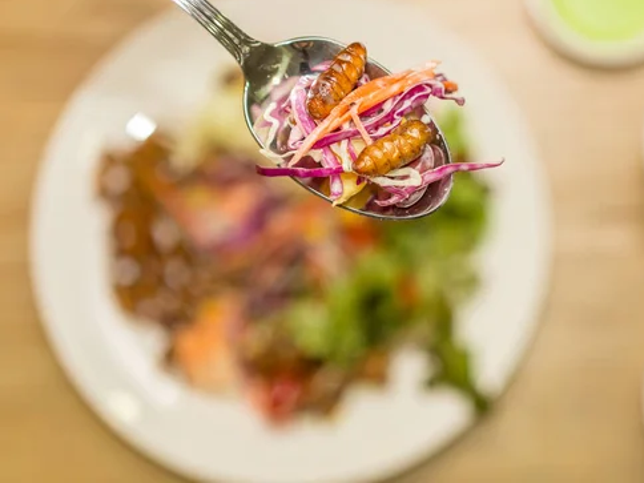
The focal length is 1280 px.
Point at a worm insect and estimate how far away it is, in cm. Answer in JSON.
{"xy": [394, 149], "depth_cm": 37.5}
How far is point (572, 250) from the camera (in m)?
0.579
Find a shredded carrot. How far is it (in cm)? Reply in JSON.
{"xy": [365, 103], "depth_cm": 38.8}
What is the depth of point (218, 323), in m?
0.569
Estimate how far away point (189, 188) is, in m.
0.579
